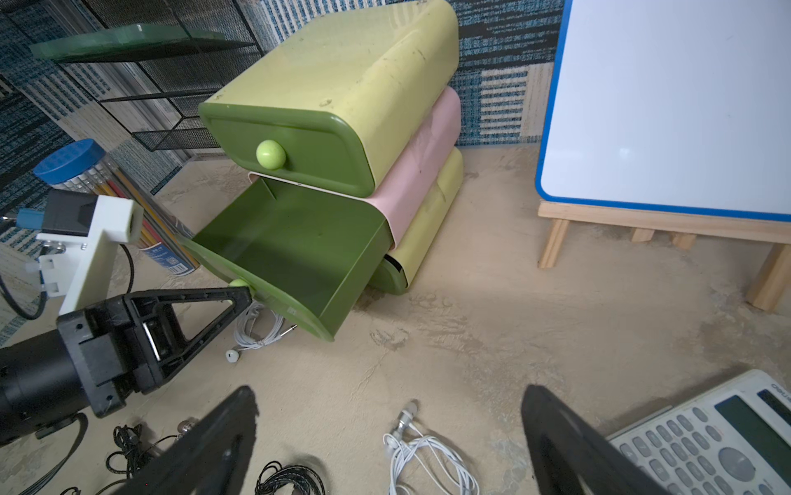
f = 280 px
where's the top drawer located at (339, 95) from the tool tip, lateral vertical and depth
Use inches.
left: 1.6 inches, up: 3.5 inches, forward: 6.4 inches

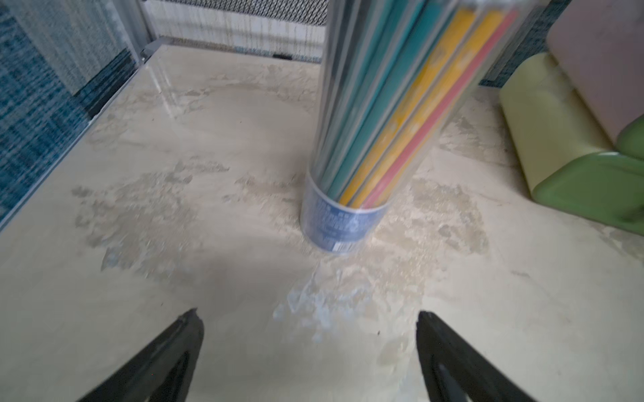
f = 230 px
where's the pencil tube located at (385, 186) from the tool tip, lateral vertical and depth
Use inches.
right: 1.6 inches, up: 1.5 inches, forward: 1.9 inches

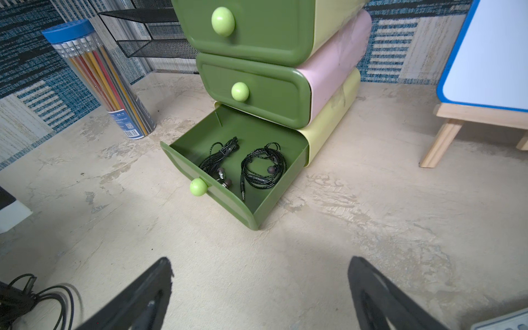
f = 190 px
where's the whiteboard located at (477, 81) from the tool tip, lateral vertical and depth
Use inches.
right: 9.4 inches, up: 2.8 inches, forward: 6.3 inches

